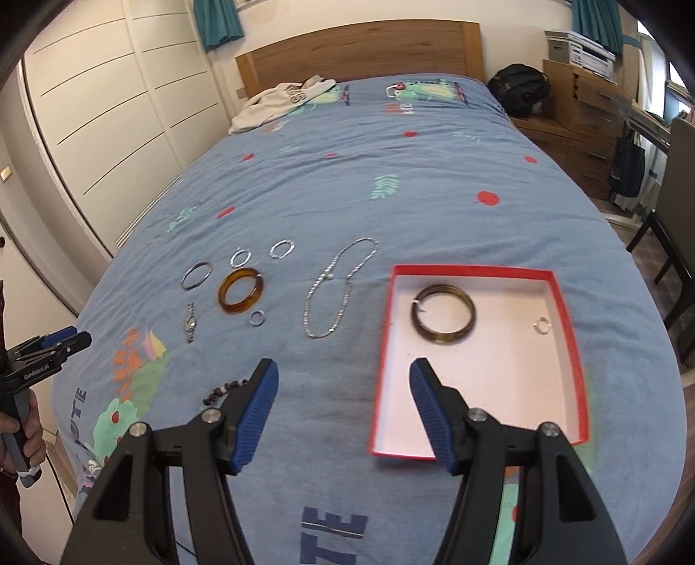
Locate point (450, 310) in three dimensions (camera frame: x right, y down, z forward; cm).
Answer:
(12.3, 2.1, 29.0)

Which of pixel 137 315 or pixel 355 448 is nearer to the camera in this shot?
pixel 355 448

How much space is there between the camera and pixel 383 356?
0.239m

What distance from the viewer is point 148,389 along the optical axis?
11.87 inches

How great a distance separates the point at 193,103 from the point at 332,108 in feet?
3.369

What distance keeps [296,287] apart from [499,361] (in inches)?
10.58

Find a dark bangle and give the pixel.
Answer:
(443,314)

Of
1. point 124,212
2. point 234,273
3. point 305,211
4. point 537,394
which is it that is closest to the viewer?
point 537,394

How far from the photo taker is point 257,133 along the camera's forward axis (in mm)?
1011

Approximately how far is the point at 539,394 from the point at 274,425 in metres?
0.277

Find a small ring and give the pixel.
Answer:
(541, 325)

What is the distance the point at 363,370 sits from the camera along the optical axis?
10.37 inches

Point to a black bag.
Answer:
[519, 89]

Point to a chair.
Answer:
[671, 226]

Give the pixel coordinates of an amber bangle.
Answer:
[241,290]

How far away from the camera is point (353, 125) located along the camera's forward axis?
0.798 meters

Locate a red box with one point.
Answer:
[385,343]

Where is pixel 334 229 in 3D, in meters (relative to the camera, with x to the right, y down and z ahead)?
(-0.015, -0.101, 0.422)

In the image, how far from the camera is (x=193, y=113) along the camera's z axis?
124.3 cm

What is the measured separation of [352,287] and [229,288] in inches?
7.64

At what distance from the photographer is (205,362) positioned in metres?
0.316

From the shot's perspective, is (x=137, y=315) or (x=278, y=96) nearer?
(x=137, y=315)

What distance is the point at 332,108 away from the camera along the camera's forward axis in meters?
1.028
